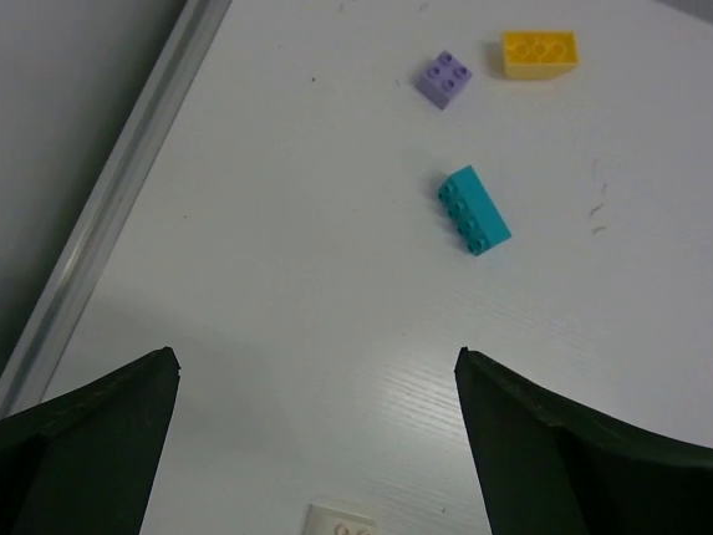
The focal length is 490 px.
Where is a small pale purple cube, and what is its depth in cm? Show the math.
Position in the image: (441, 81)
Edges: (428, 97), (458, 61)
Apparent size = sqrt((458 - 428)^2 + (97 - 61)^2) = 47 px
True size ≈ 3.7 cm
Depth = focal length * true size / apparent size = 490 * 3.7 / 47 = 38.6 cm
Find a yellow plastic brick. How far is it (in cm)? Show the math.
Position in the image: (535, 55)
Edges: (504, 55), (577, 55)
Apparent size = 577 - 504 = 73 px
True size ≈ 6.3 cm
Depth = focal length * true size / apparent size = 490 * 6.3 / 73 = 42.3 cm
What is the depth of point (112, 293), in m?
0.362
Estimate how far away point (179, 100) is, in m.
0.388
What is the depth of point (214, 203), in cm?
37.9
